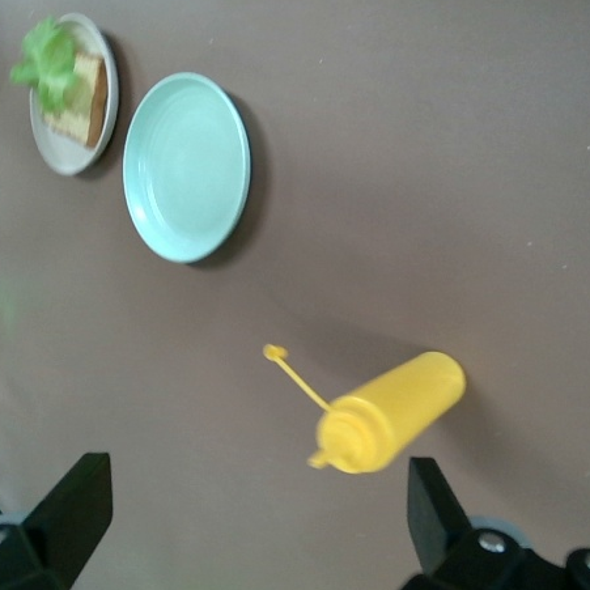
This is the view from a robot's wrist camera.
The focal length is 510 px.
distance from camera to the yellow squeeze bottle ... 30 cm
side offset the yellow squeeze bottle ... 5 cm to the right
